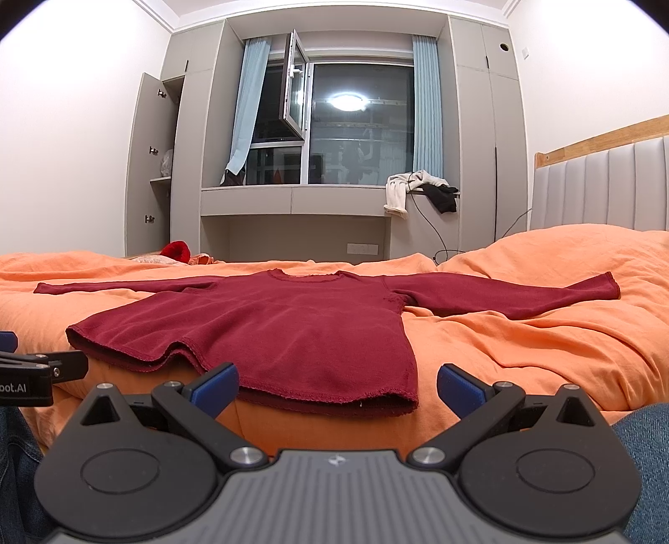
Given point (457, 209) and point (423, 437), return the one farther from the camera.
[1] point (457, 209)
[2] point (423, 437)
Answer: [1] point (457, 209)
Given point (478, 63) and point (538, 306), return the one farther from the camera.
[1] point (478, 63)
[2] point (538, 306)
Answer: [1] point (478, 63)
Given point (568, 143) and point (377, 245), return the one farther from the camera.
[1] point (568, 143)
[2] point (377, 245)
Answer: [2] point (377, 245)
